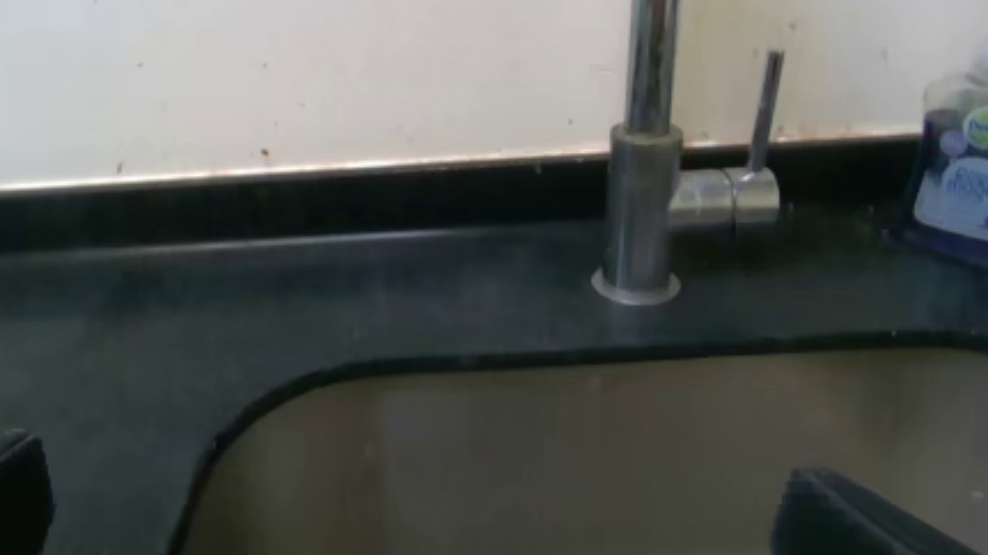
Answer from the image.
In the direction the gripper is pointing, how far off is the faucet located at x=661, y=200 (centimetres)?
About 28.2cm along the axis.
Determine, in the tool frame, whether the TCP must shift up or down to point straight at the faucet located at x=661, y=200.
Move the gripper down.
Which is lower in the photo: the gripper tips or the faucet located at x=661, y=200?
In the photo, the gripper tips appear lower than the faucet located at x=661, y=200.
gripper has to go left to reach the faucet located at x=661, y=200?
No.
